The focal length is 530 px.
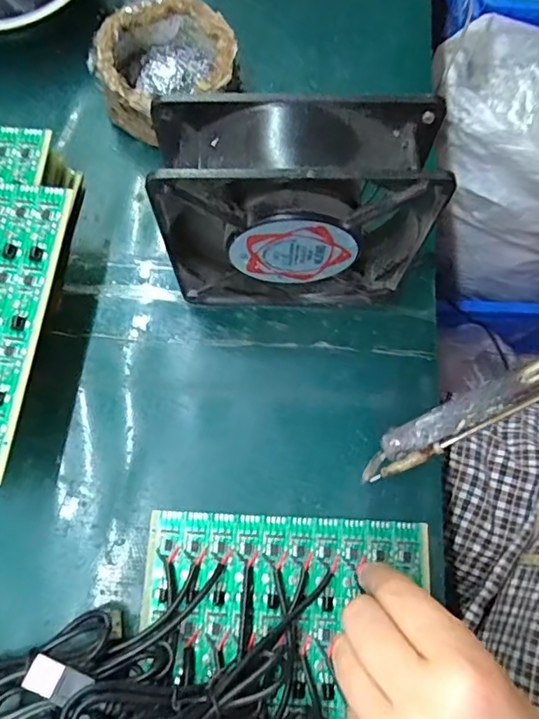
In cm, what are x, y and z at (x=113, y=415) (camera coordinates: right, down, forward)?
(-8.5, 3.1, 29.1)

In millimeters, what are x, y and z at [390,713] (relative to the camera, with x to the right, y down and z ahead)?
(42, 123, 186)

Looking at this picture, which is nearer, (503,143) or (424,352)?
(424,352)

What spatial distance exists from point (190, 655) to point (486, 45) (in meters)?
0.944

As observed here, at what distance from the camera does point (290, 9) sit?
0.364 meters

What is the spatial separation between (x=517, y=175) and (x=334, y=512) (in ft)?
2.062

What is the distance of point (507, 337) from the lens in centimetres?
102.9

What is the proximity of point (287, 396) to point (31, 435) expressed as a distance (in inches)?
5.53

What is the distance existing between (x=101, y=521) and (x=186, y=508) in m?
0.045

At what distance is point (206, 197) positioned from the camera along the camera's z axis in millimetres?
212

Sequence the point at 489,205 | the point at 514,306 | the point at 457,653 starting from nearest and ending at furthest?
the point at 457,653 → the point at 489,205 → the point at 514,306

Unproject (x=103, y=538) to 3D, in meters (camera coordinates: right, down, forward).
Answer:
(-0.086, 0.092, 0.274)

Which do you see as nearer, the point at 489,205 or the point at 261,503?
the point at 261,503

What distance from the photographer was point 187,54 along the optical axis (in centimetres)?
35.2

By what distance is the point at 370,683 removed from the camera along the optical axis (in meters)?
0.196

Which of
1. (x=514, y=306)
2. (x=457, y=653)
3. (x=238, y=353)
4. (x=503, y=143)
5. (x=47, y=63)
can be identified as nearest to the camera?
(x=457, y=653)

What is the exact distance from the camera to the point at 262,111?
208mm

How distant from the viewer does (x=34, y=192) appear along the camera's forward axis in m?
0.279

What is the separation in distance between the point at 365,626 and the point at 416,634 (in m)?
0.021

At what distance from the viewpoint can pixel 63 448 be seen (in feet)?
0.941

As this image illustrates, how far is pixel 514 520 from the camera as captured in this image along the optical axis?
0.379 metres

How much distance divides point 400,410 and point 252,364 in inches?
3.40

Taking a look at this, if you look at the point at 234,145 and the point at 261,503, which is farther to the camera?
the point at 261,503
